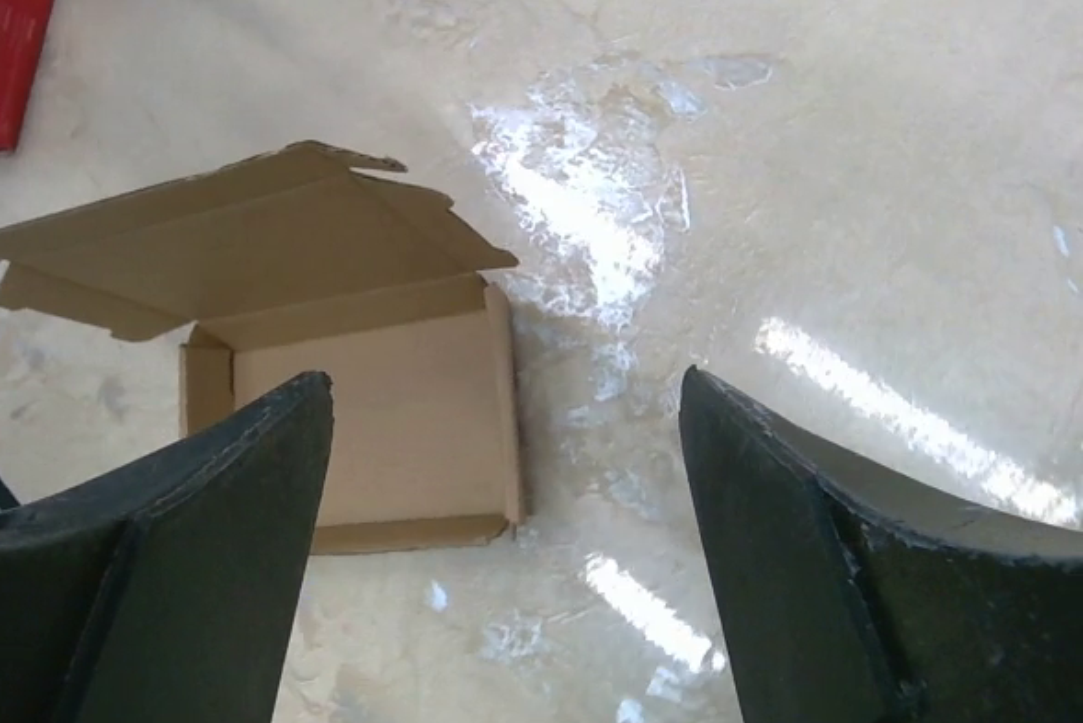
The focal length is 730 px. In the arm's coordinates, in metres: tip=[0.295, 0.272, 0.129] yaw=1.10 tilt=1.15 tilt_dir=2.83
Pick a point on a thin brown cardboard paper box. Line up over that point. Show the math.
Thin brown cardboard paper box: pixel (304, 263)
Where the gripper would land: (616, 425)
Offset right in the image ≈ -0.085 m
Offset up in the image ≈ 0.049 m
Image right, in the arm's axes = (cos(yaw), sin(yaw)) = (cos(1.10), sin(1.10)) = (0.454, 0.891)
Image up, in the arm's axes = (-sin(yaw), cos(yaw)) = (-0.891, 0.454)
Move = offset right · image right + offset up · image up = -0.085 · (0.454, 0.891) + 0.049 · (-0.891, 0.454) = (-0.082, -0.053) m
Target = tip + move = (0.295, 0.272) + (-0.082, -0.053) = (0.213, 0.219) m
Length of the move = √((-0.082)² + (-0.053)²) = 0.098 m
Lined up to begin with (within 0.02 m)? 0.098 ≥ 0.02, so no
